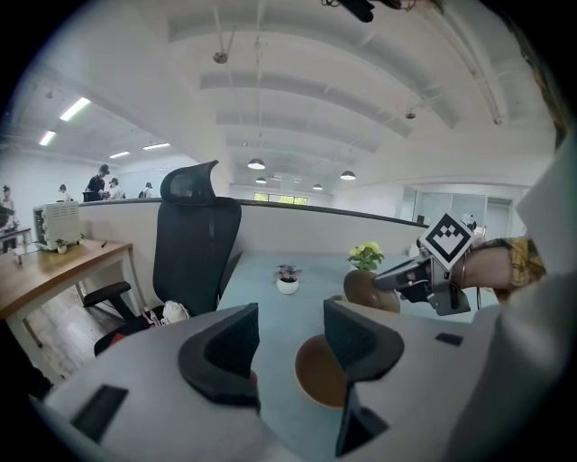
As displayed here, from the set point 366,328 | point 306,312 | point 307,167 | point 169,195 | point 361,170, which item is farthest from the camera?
point 307,167

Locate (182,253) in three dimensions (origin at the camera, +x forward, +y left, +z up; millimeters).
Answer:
(443, 423, -76)

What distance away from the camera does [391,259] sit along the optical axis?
0.761 metres

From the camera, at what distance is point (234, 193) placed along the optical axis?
5.233m

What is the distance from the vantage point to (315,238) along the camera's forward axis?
29.25 inches

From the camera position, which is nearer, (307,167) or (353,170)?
(353,170)

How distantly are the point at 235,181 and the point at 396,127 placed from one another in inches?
228.83

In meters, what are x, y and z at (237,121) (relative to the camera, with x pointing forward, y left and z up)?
(3.071, 1.535, 3.197)

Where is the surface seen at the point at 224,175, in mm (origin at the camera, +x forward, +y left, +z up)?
(4711, 2570, 2245)

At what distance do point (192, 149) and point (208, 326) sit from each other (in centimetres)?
426.0

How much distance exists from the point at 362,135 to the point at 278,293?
4789 millimetres

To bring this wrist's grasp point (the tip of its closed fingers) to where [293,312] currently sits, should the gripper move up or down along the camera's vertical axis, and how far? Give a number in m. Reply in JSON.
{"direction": "down", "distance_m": 0.137}

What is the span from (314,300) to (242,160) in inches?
225.33

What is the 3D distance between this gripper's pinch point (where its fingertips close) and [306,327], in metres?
0.212

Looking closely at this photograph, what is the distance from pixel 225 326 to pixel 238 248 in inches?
25.58

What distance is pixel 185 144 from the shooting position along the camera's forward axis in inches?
94.47

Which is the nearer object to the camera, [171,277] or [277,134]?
[171,277]

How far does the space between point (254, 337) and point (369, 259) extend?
16.65 inches

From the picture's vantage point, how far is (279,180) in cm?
545.7

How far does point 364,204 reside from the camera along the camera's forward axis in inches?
183.69

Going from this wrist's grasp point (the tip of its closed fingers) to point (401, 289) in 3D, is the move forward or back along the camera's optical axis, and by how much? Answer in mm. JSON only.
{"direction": "forward", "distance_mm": 90}

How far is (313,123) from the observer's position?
125.10 inches

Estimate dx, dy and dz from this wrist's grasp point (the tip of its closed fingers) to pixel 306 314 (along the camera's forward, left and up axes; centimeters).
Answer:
(18.8, -2.7, -14.1)

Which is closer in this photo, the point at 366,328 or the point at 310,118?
the point at 366,328

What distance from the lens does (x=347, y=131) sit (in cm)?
326.2

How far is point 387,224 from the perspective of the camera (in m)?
0.829

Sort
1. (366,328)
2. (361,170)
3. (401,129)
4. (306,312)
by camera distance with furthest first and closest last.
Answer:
(361,170) → (401,129) → (306,312) → (366,328)
